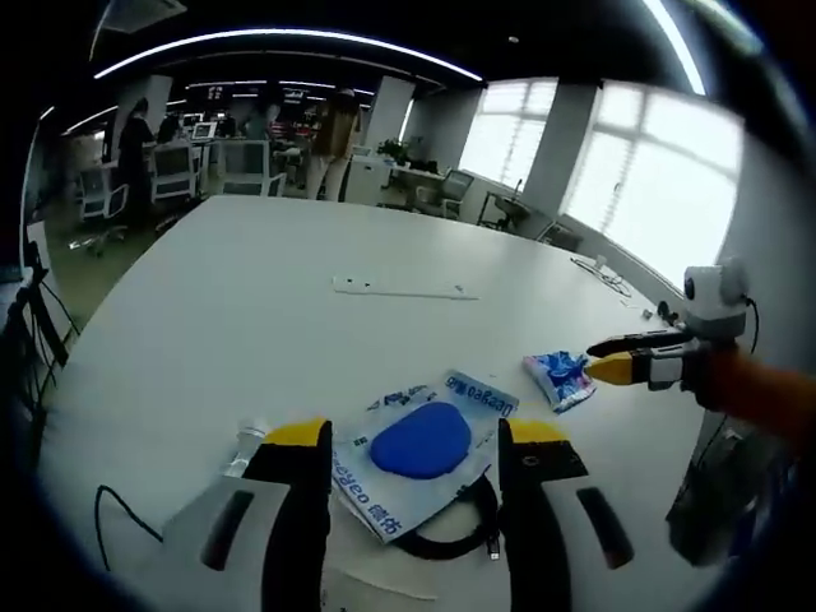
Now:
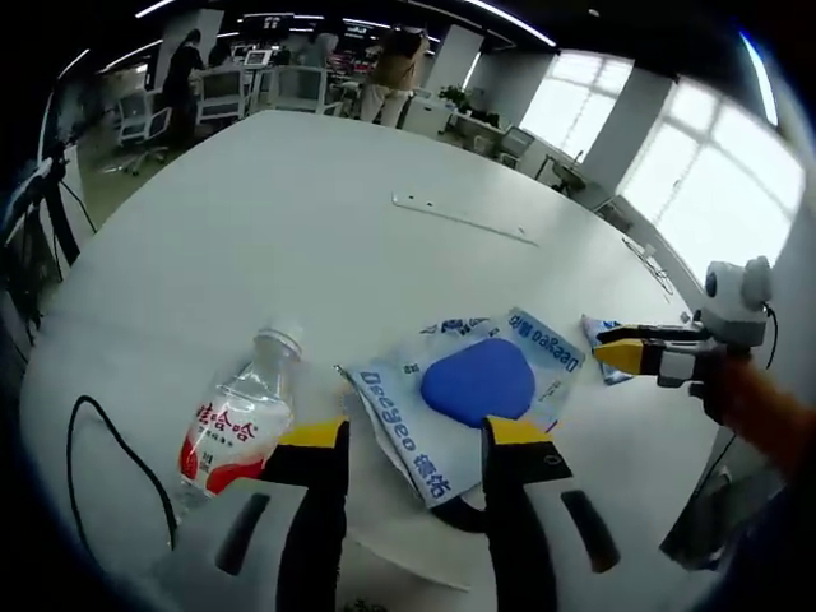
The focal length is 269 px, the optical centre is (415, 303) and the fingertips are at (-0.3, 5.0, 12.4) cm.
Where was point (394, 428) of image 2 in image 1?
[350, 488]
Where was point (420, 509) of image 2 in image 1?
[378, 546]
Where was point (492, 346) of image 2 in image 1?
[430, 409]
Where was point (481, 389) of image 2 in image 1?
[422, 447]
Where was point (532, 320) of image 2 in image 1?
[466, 379]
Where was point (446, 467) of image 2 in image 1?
[397, 511]
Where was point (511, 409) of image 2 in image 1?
[451, 459]
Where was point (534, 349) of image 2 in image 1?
[470, 404]
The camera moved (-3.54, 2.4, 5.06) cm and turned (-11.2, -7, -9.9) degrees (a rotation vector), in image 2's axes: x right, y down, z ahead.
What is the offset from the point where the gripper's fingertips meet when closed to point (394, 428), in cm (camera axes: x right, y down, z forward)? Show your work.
In image 1: (350, 488)
Lens distortion: too large to triangulate
Depth by eye ~ 14.2 cm
Right of the camera ~ -1.2 cm
Down from the camera ~ 7.2 cm
From the fingertips = (right, down, depth) - fingertips = (-1.2, 7.2, 14.2) - (-0.3, 5.0, 12.4) = (-0.9, 2.2, 1.8) cm
Is that point where the fingertips would close? no
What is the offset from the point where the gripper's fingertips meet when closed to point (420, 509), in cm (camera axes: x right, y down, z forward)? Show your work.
In image 1: (378, 546)
Lens distortion: too large to triangulate
Depth by eye ~ 13.8 cm
Right of the camera ~ 0.3 cm
Down from the camera ~ 13.5 cm
From the fingertips = (right, down, depth) - fingertips = (0.3, 13.5, 13.8) - (-0.3, 5.0, 12.4) = (0.6, 8.5, 1.4) cm
Is that point where the fingertips would close? no
